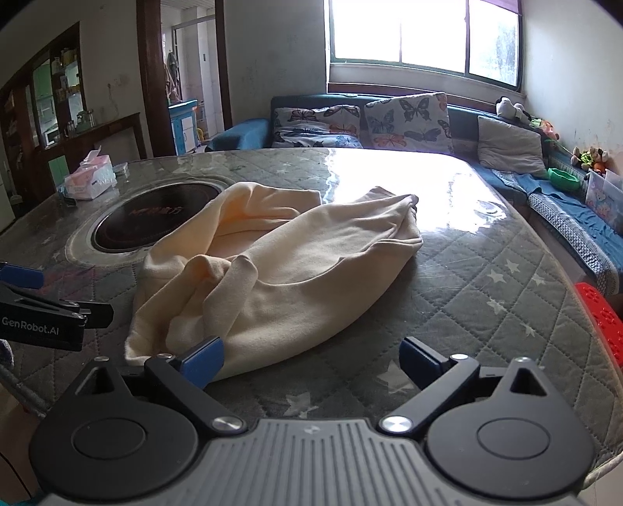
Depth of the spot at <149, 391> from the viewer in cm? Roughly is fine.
The depth is 8 cm.
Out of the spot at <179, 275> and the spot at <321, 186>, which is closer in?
Should be the spot at <179, 275>.
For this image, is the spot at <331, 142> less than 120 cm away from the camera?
Nope.
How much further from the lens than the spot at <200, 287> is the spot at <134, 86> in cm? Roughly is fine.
The spot at <134, 86> is 166 cm farther back.
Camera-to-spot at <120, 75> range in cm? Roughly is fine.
About 177 cm.
